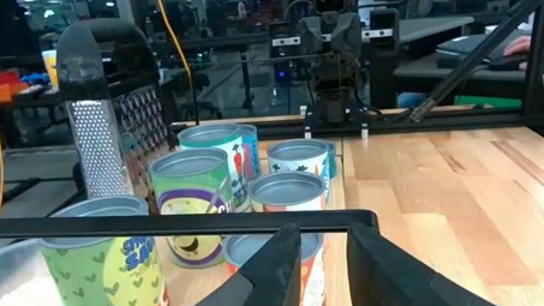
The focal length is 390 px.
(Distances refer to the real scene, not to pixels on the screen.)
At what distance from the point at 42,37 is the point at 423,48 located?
3.465m

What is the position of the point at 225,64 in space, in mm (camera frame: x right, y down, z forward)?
(-416, -793, 3543)

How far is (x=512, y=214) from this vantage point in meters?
0.431

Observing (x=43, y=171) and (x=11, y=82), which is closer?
(x=11, y=82)

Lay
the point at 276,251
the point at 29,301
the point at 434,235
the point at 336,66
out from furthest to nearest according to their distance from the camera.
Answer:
the point at 336,66 > the point at 434,235 > the point at 29,301 > the point at 276,251

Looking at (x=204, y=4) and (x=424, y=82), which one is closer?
(x=424, y=82)

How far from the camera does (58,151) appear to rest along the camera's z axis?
11.773 ft

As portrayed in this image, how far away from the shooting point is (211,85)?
361.0cm

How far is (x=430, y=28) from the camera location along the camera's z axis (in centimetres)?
113.8

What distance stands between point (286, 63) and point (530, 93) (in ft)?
1.457

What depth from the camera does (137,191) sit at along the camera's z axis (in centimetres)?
42.3

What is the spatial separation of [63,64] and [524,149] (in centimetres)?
64.1

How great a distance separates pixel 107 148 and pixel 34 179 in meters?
3.054

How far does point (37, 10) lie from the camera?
3.397m

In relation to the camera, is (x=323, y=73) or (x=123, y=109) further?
(x=323, y=73)

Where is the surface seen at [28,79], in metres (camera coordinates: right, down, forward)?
(-1.419, -0.425, 2.321)

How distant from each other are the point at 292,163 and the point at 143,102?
0.607 ft

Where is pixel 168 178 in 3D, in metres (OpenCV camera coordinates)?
(-0.079, 0.020, 0.302)

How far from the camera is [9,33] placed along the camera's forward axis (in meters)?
3.403

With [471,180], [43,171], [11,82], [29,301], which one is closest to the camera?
[29,301]

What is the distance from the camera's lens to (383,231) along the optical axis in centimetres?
42.7

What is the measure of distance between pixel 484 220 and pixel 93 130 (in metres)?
0.429

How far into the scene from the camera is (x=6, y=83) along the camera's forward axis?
2138mm
